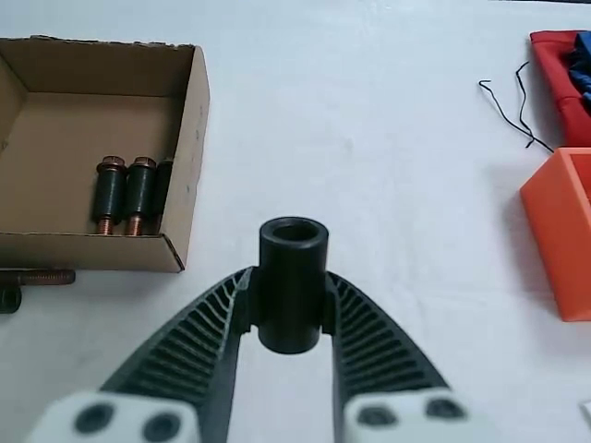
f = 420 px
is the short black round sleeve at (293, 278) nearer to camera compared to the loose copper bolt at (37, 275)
yes

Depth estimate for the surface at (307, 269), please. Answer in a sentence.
That's 12.2 centimetres.

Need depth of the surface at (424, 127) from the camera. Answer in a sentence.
I'd say 35.2 centimetres.

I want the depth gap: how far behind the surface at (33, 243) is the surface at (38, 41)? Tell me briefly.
By about 5.4 centimetres.

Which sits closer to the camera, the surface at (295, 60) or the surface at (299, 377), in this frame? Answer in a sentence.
The surface at (299, 377) is nearer.

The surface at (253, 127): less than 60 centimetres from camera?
yes

